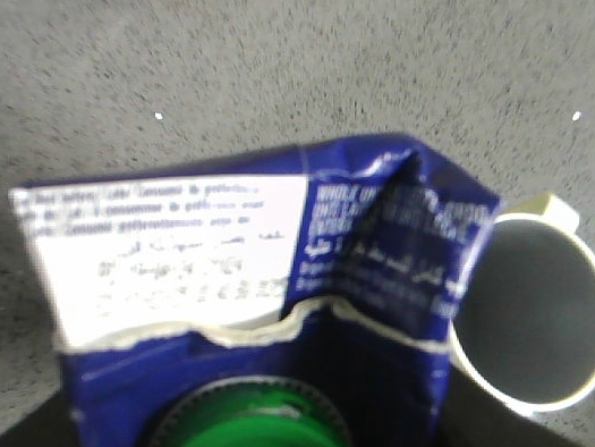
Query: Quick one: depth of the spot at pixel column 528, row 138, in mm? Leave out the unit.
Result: 386
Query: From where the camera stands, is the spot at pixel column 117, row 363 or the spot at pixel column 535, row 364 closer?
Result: spot at pixel column 117, row 363
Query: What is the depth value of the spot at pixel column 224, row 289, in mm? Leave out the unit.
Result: 73
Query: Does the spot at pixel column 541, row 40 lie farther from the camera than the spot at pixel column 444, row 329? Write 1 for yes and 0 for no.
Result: 1
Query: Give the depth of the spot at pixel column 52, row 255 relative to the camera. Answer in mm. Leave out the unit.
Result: 60
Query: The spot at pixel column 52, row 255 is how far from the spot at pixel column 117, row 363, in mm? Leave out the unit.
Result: 17
